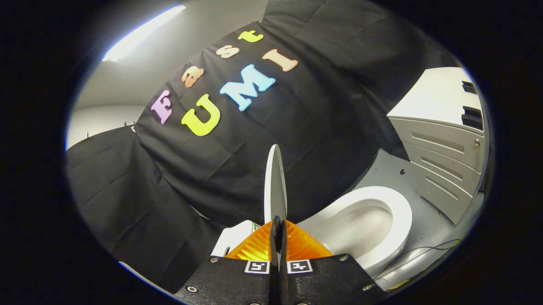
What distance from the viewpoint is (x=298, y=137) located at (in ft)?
3.427

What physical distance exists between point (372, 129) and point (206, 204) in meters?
1.578

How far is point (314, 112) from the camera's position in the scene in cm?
103.2

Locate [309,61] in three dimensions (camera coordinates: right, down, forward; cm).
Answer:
(29.4, -86.8, 95.7)

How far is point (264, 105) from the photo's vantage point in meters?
1.004

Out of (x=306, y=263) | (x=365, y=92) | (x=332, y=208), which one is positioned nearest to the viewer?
(x=306, y=263)

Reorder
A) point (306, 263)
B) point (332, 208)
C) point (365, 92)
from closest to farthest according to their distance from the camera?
point (306, 263) < point (332, 208) < point (365, 92)

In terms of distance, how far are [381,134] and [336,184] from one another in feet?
2.237

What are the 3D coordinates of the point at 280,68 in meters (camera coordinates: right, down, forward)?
(0.062, -0.763, 0.981)

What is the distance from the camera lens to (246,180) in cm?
104.8

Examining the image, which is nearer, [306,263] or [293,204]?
[306,263]

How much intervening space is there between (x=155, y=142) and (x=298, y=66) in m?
1.359

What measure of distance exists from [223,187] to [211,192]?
0.366ft

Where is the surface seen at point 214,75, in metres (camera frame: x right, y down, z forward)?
(-0.465, -0.717, 0.955)

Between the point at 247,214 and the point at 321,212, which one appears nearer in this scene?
the point at 321,212

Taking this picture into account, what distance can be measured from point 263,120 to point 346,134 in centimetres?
67.1

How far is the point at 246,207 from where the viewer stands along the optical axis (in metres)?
1.062

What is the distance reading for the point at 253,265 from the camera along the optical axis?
0.212 ft

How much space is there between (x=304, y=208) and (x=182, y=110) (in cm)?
135.8

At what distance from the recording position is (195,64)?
93.4 cm

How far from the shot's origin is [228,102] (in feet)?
3.242

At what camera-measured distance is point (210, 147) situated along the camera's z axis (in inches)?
39.54
